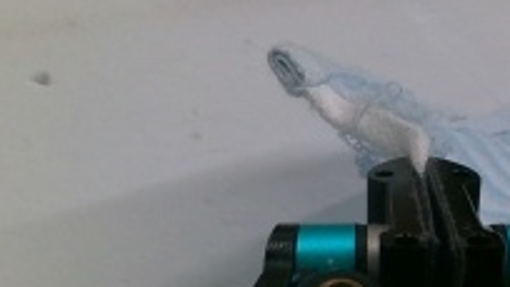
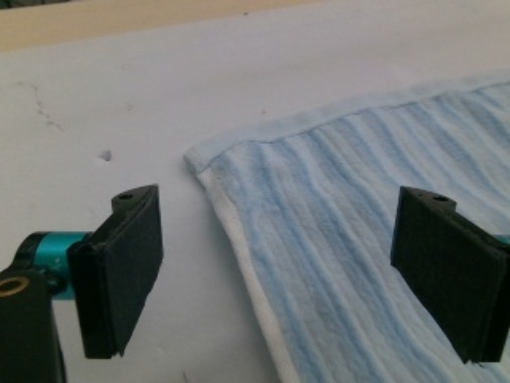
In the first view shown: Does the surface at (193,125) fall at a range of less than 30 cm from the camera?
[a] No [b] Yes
b
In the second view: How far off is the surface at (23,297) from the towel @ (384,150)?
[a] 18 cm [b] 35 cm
a
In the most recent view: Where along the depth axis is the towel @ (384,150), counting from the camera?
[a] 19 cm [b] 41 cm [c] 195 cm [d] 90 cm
a
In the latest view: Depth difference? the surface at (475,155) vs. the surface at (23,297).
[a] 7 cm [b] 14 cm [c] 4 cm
b
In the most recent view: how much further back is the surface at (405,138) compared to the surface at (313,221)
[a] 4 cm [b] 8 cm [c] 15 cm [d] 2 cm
a
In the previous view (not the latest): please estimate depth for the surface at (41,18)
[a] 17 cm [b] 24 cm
b
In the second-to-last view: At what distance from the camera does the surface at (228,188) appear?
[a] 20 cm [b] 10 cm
a
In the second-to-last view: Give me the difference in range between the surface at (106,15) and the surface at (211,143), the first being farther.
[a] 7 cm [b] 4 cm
b
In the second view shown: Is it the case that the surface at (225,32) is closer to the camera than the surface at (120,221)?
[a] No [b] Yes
a
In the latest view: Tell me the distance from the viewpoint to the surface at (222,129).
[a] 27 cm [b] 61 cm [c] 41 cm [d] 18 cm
d
